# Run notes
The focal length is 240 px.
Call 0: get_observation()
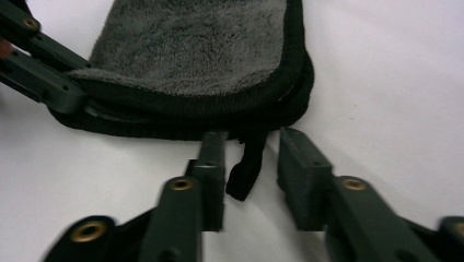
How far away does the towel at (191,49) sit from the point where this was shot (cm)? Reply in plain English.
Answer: Close to 14.0 centimetres.
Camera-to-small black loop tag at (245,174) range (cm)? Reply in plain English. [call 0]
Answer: Looks like 10.3 centimetres.
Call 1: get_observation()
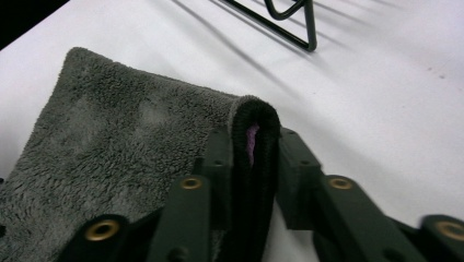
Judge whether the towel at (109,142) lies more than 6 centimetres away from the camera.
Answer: Yes
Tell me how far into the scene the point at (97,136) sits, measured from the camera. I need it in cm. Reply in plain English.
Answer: About 13.9 centimetres from the camera.
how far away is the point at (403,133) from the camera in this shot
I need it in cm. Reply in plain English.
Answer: Its depth is about 10.0 centimetres.
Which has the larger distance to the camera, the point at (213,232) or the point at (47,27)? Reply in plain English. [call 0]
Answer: I think the point at (47,27).
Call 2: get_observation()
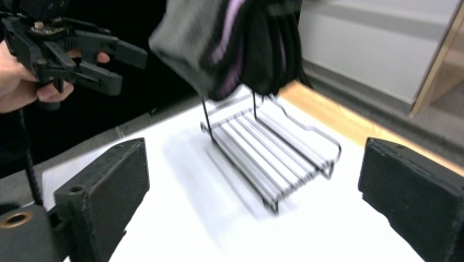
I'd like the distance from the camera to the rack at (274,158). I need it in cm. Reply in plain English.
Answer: The depth is 41.7 centimetres.
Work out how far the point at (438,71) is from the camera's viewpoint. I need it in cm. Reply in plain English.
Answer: It's 116.8 centimetres away.
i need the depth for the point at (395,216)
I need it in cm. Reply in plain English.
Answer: 7.9 centimetres.
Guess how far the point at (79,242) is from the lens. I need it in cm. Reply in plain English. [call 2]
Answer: The depth is 6.2 centimetres.
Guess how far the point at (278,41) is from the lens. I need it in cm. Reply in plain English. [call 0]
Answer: It's roughly 12.7 centimetres from the lens.
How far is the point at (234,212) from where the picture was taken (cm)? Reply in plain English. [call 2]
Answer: Around 34.8 centimetres.
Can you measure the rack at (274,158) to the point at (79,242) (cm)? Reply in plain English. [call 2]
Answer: My estimate is 37.3 centimetres.
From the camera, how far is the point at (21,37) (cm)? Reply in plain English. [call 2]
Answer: Roughly 23.1 centimetres from the viewpoint.
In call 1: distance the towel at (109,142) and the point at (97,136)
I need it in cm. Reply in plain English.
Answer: Best guess: 1.2 centimetres.
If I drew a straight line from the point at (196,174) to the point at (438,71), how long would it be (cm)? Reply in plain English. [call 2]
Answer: They're about 137.3 centimetres apart.
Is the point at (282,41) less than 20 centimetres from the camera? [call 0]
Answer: Yes
